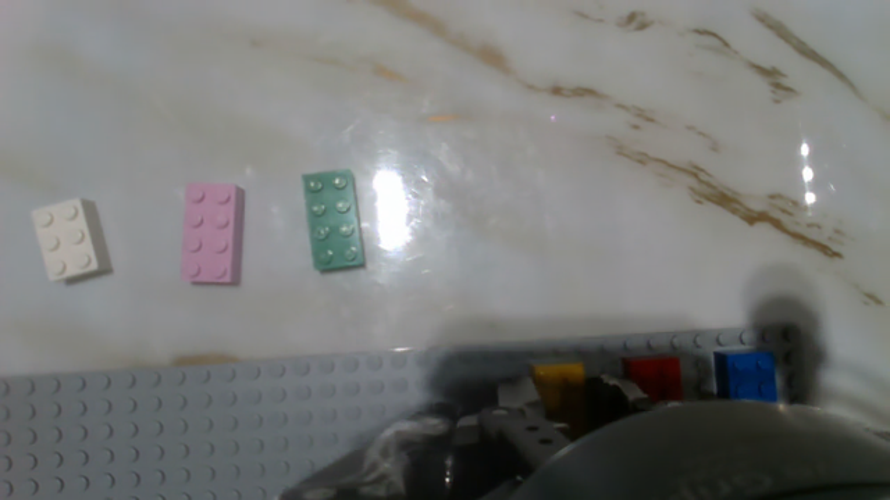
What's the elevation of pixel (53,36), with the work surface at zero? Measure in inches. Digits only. 0.0
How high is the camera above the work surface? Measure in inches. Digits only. 8.5
